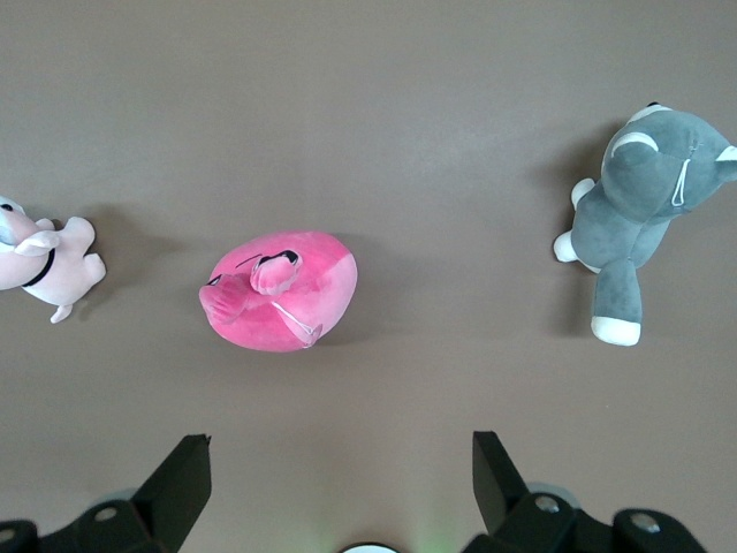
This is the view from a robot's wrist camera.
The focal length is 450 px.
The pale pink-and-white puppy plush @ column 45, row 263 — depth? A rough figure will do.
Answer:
541 mm
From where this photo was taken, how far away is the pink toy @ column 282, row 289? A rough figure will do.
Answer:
453 mm
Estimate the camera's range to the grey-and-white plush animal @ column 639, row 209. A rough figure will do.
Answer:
477 mm
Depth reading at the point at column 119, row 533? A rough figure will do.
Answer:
96 mm
